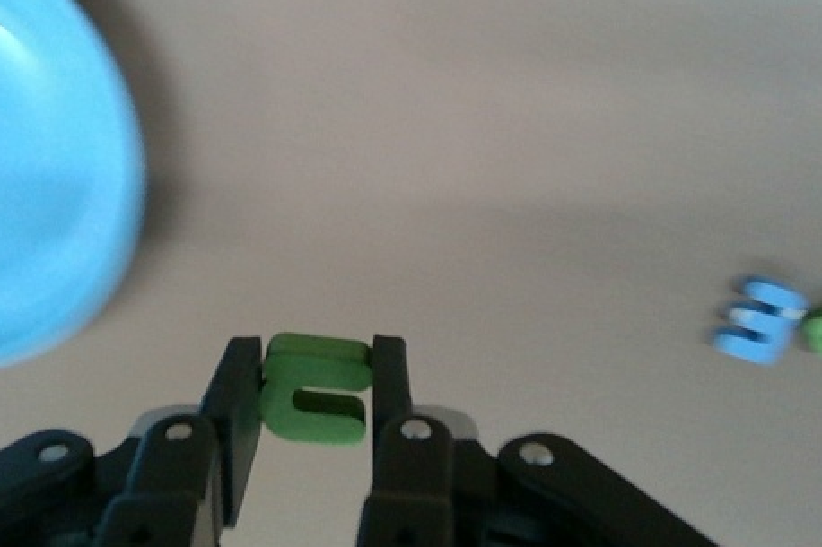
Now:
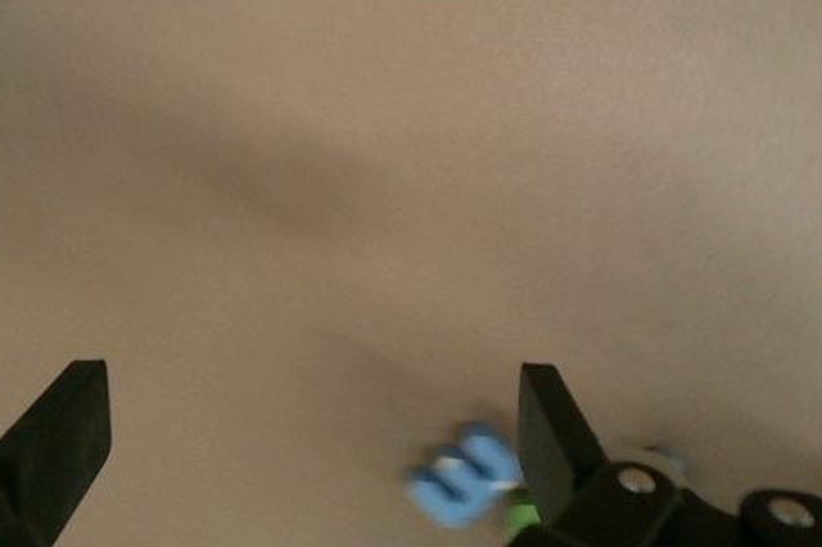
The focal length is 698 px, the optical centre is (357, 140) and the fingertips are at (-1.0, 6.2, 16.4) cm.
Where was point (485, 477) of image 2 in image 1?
[776, 312]
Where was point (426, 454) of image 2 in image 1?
[718, 312]
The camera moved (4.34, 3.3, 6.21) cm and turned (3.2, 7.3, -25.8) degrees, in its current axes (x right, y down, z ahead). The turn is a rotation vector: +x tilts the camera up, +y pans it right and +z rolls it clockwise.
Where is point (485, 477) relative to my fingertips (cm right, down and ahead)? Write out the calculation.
In image 1: (776, 312)
Lens distortion: small
Corrected for the turn = (776, 312) rotated by (-3.2, -7.3, 25.8) degrees = (555, 483)
Disparity in x = 555 - 485 = 70 px
Pixels from centre = 555 - 357 = 198 px
Depth = (focal length * move right - pixels from centre * move ahead) / disparity = (698 * 4.34 - 198 * 6.21) / 70 = (3029.32 - 1229.58) / 70 = 1799.74 / 70 = 25.7 cm
Right of the camera = (x - centre x) * depth / focal length = (485 - 357) * 25.7 / 698 = 4.7 cm
Down from the camera = (y - centre y) * depth / focal length = (477 - 140) * 25.7 / 698 = 12.4 cm
From the fingertips = (right, down, depth) - fingertips = (4.7, 12.4, 25.7) - (-1.0, 6.2, 16.4) = (5.7, 6.2, 9.3) cm
Would closing now pinch that exact spot? no
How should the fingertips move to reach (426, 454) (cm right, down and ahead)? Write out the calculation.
In image 1: (718, 312)
Lens distortion: small
Corrected for the turn = (718, 312) rotated by (-3.2, -7.3, 25.8) degrees = (507, 462)
Disparity in x = 507 - 426 = 81 px
Pixels from centre = 507 - 357 = 150 px
Depth = (focal length * move right - pixels from centre * move ahead) / disparity = (698 * 4.34 - 150 * 6.21) / 81 = (3029.32 - 931.5) / 81 = 2097.82 / 81 = 25.9 cm
Right of the camera ~ 2.6 cm
Down from the camera ~ 11.8 cm
From the fingertips = (right, down, depth) - fingertips = (2.6, 11.8, 25.9) - (-1.0, 6.2, 16.4) = (3.6, 5.6, 9.5) cm
Would closing now pinch that exact spot? no
